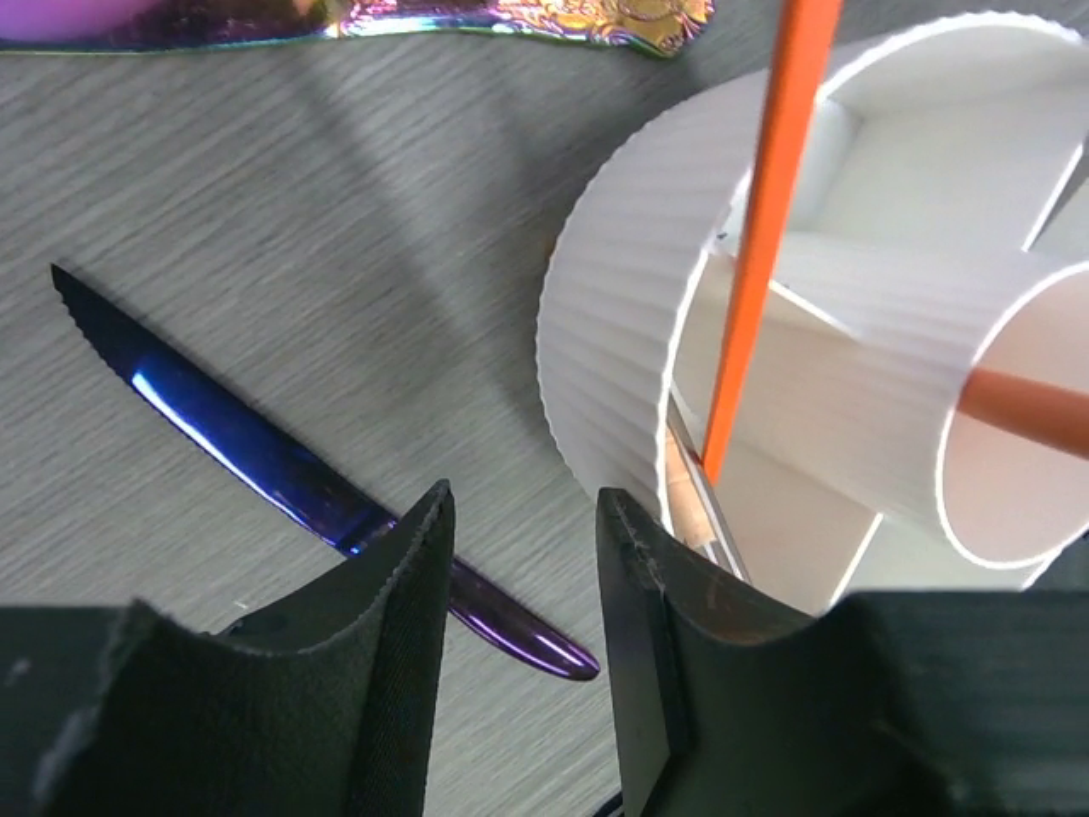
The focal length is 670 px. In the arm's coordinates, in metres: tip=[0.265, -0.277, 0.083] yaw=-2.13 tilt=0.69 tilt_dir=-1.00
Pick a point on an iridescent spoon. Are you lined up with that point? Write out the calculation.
Iridescent spoon: pixel (176, 33)
Going straight down, the gripper lands at: (461, 416)
Error right in the image ≈ -0.067 m
Error up in the image ≈ 0.102 m
Image right, in the arm's axes = (cos(yaw), sin(yaw)) = (cos(-2.13), sin(-2.13)) = (-0.531, -0.848)
Image up, in the arm's axes = (-sin(yaw), cos(yaw)) = (0.848, -0.531)
Move = error right × image right + error up × image up = -0.067 × (-0.531, -0.848) + 0.102 × (0.848, -0.531) = (0.122, 0.003) m
Goal = tip + move = (0.265, -0.277) + (0.122, 0.003) = (0.387, -0.274) m
Distance to move = √(0.122² + 0.003²) = 0.122 m
Lined up (within 0.02 m)? 0.122 ≥ 0.02, so no
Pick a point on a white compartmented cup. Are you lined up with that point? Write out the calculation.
White compartmented cup: pixel (950, 126)
Going straight down, the gripper lands at: (461, 416)
Error right in the image ≈ 0.113 m
Error up in the image ≈ 0.082 m
Image right, in the arm's axes = (cos(yaw), sin(yaw)) = (cos(-2.13), sin(-2.13)) = (-0.531, -0.848)
Image up, in the arm's axes = (-sin(yaw), cos(yaw)) = (0.848, -0.531)
Move = error right × image right + error up × image up = 0.113 × (-0.531, -0.848) + 0.082 × (0.848, -0.531) = (0.010, -0.139) m
Goal = tip + move = (0.265, -0.277) + (0.010, -0.139) = (0.275, -0.416) m
Distance to move = √(0.010² + (-0.139)²) = 0.139 m
Lined up (within 0.02 m)? 0.139 ≥ 0.02, so no
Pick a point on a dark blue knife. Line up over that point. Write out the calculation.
Dark blue knife: pixel (274, 463)
Going straight down, the gripper lands at: (461, 416)
Error right in the image ≈ -0.056 m
Error up in the image ≈ -0.008 m
Image right, in the arm's axes = (cos(yaw), sin(yaw)) = (cos(-2.13), sin(-2.13)) = (-0.531, -0.848)
Image up, in the arm's axes = (-sin(yaw), cos(yaw)) = (0.848, -0.531)
Move = error right × image right + error up × image up = -0.056 × (-0.531, -0.848) + (-0.008) × (0.848, -0.531) = (0.023, 0.052) m
Goal = tip + move = (0.265, -0.277) + (0.023, 0.052) = (0.288, -0.225) m
Distance to move = √(0.023² + 0.052²) = 0.057 m
Lined up to begin with (within 0.02 m)? 0.057 ≥ 0.02, so no
